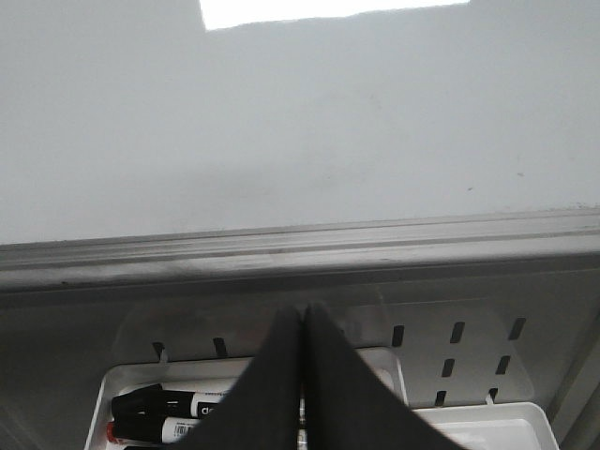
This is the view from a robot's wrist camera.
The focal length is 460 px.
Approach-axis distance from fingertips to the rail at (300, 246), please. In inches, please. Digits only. 3.1
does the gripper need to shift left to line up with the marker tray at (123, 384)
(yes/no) Yes
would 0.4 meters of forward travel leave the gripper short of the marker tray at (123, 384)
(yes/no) No
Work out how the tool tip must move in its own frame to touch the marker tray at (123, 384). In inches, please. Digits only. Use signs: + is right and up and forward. (-4.9, -6.1, 6.5)
